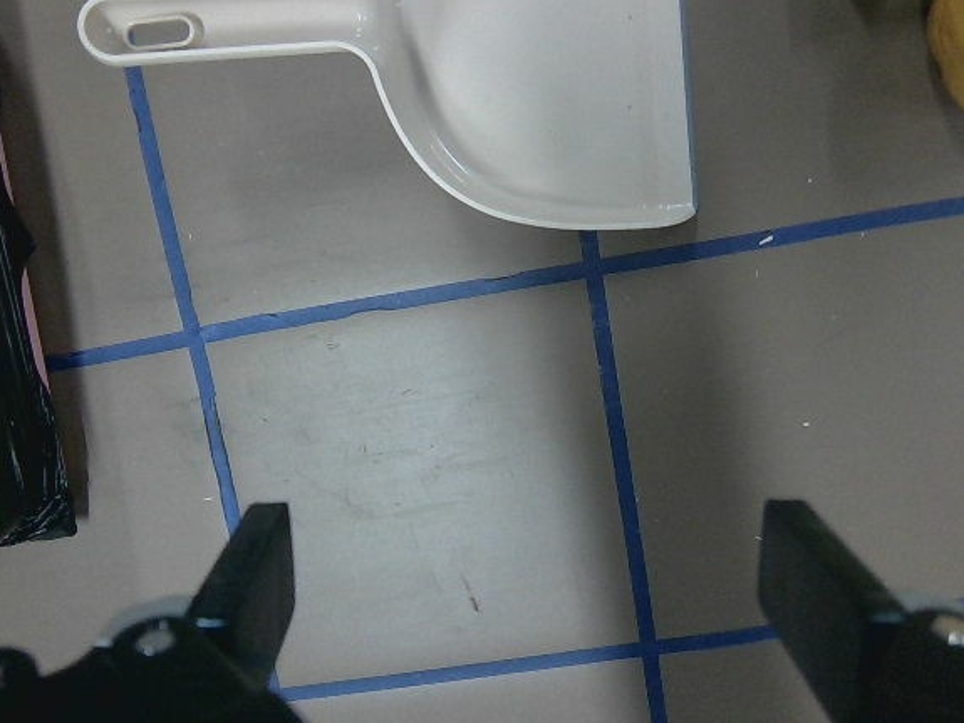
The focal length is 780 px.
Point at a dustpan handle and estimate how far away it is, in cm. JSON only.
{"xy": [253, 22], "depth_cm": 36.0}
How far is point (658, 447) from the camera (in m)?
0.464
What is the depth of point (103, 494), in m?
0.486
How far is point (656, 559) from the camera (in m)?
0.474
